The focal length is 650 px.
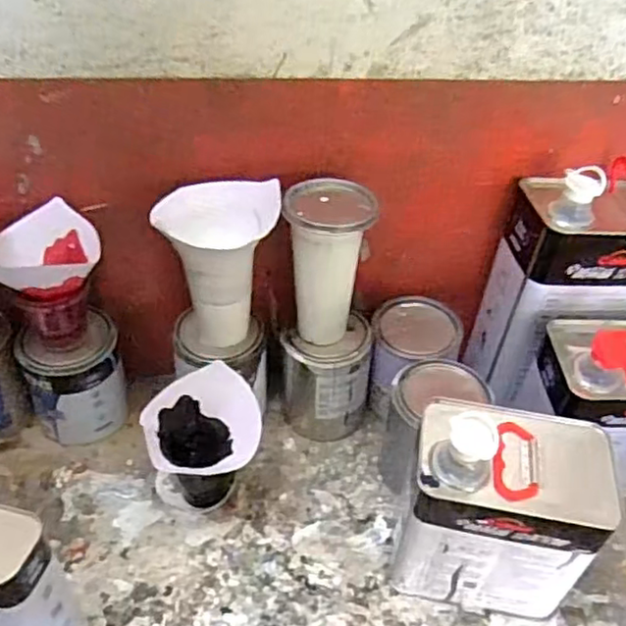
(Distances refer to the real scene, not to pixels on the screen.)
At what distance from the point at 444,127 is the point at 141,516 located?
1.784 feet

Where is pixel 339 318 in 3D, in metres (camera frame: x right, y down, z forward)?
(0.029, 0.006, 0.714)

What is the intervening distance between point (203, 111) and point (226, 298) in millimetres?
202

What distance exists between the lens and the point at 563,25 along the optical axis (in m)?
0.607

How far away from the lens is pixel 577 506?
53.1 cm

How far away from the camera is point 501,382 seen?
762mm

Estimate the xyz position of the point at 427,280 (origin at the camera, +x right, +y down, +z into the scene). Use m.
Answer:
(0.142, -0.041, 0.810)

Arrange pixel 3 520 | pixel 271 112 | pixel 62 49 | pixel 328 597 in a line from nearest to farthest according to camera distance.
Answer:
pixel 3 520 < pixel 62 49 < pixel 328 597 < pixel 271 112

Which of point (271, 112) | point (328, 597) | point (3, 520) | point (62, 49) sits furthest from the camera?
point (271, 112)

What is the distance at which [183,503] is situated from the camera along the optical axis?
0.714 m

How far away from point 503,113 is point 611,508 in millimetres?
431

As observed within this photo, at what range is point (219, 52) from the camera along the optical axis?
23.51 inches

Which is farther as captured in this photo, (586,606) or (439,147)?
(439,147)

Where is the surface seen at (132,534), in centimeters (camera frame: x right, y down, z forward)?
(-18.9, 23.2, 68.5)

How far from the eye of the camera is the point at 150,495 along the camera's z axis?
2.373 feet

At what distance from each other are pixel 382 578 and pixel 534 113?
1.719 ft

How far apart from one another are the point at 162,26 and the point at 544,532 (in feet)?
1.776

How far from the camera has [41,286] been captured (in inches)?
24.78

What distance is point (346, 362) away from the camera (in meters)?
0.717

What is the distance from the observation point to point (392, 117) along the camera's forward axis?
0.727 metres

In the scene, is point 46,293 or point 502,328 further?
point 502,328

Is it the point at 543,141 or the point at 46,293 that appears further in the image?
the point at 543,141

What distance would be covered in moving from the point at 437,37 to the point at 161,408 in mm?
450
